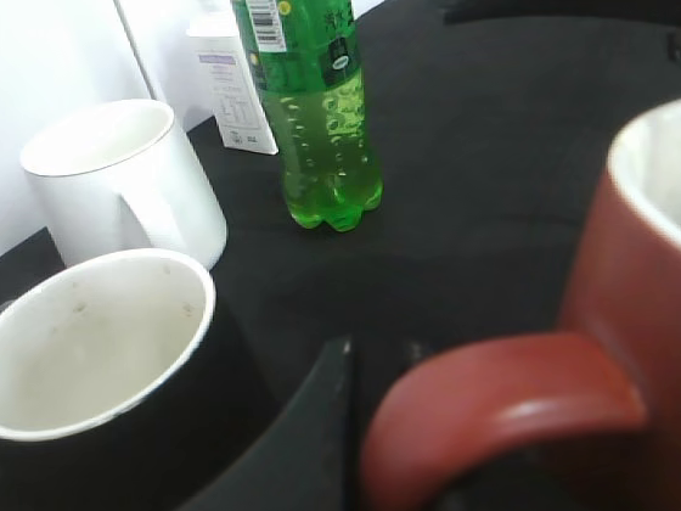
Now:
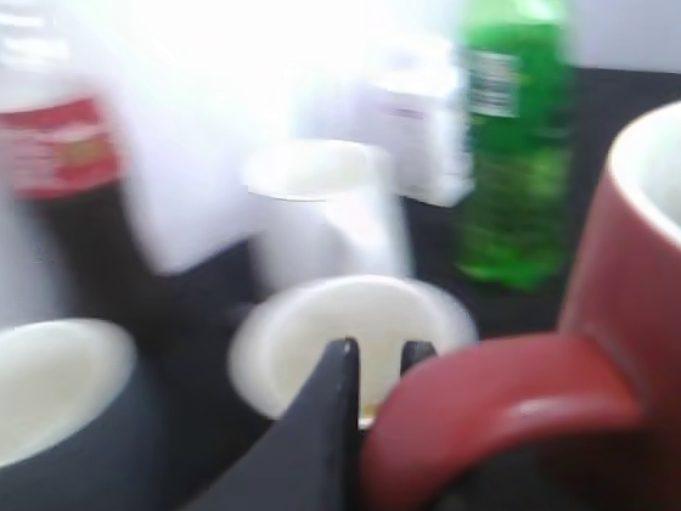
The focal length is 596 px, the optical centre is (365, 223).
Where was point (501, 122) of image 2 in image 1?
[275, 58]
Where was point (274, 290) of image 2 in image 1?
hidden
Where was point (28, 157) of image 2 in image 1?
out of view
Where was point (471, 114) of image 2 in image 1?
[250, 53]
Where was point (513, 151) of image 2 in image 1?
[301, 87]
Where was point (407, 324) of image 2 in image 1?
[184, 292]
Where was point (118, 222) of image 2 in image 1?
out of view
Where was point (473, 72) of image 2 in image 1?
[242, 6]
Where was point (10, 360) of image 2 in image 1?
out of view
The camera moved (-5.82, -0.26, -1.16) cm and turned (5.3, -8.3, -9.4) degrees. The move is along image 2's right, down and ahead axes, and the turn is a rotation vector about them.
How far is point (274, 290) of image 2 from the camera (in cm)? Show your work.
In image 1: hidden, so can't triangulate
Estimated depth: about 36.9 cm
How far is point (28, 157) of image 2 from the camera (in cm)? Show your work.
In image 1: out of view, so can't triangulate
Estimated depth: about 28.0 cm
